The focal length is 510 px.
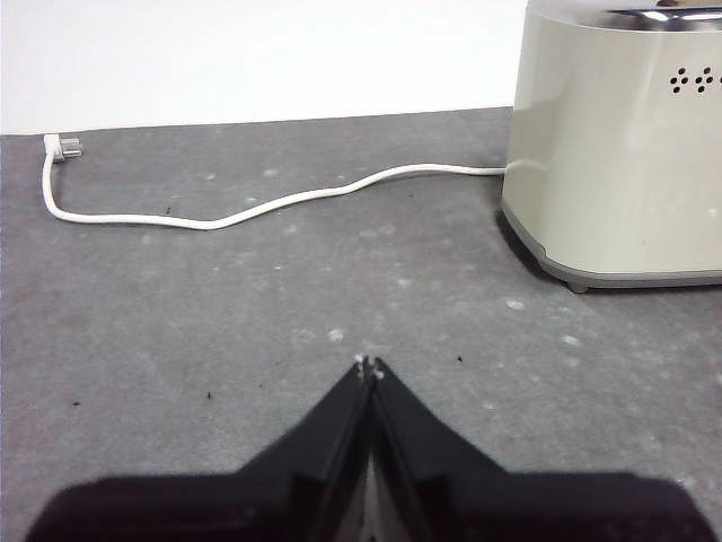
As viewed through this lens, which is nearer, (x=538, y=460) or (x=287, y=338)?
(x=538, y=460)

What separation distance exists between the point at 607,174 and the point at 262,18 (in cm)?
53.0

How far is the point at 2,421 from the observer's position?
0.905 ft

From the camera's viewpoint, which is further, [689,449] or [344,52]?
[344,52]

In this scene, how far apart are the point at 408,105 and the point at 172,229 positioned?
1.417 feet

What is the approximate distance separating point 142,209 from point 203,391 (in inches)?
10.60

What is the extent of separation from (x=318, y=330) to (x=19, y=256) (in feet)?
0.900

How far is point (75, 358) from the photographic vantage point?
31.7 centimetres

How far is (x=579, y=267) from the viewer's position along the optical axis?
1.119 ft

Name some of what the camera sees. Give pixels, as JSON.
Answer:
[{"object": "white cord", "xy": [260, 208]}]

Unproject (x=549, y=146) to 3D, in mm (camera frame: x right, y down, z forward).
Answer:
(116, -81, 332)

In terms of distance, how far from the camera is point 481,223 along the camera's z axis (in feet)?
1.486

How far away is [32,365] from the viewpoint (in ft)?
1.027

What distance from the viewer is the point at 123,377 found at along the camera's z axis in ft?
0.989

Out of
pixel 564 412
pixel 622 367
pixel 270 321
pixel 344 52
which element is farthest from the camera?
pixel 344 52

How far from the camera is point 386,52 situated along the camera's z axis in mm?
710

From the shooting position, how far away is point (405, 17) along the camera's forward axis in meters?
0.690

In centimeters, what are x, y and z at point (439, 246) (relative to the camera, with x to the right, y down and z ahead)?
(5.7, -2.1, 42.0)
